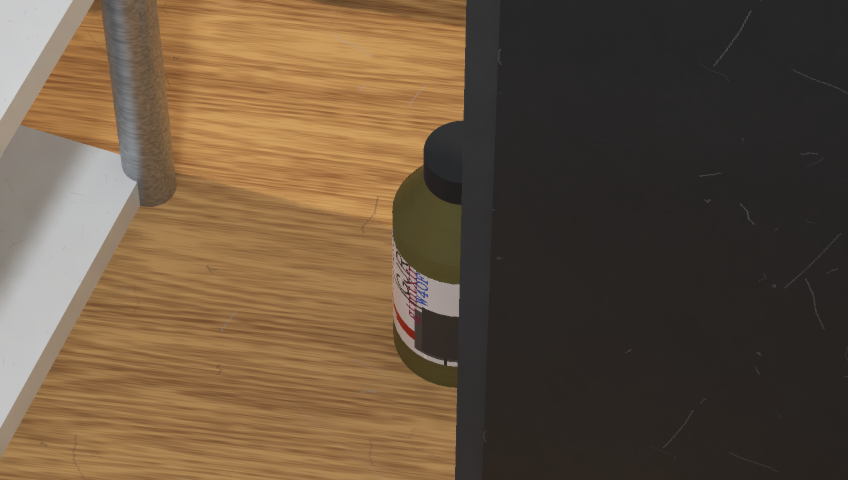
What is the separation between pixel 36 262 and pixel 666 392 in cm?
35.8

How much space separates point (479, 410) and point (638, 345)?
6.6 cm

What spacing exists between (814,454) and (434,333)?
24.4 cm

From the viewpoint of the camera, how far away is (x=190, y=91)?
1.200m

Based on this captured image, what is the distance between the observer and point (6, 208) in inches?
44.91

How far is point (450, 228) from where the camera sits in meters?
1.037

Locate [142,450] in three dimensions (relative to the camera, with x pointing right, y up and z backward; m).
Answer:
(-0.110, -0.083, -1.088)

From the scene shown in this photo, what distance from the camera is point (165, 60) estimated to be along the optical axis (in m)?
1.211

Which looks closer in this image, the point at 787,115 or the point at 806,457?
the point at 787,115

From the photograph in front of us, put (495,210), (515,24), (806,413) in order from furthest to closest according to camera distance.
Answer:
(806,413), (495,210), (515,24)

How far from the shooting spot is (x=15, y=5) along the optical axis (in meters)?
1.017

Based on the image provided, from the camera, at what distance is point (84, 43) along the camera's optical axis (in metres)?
1.217

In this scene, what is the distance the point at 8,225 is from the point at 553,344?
362mm

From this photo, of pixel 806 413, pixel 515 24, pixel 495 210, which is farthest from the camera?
pixel 806 413

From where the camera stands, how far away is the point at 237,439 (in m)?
1.091

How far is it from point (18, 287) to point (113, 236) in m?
0.048

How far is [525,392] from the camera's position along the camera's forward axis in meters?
0.865

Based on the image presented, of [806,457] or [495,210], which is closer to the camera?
[495,210]

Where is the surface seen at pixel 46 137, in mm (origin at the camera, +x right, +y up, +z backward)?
(-158, 43, -1164)

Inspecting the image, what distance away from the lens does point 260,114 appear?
1.193 m

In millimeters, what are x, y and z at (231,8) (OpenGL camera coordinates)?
(-85, 103, -1230)

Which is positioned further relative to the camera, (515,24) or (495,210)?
(495,210)

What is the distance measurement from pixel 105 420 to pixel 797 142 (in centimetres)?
42.4
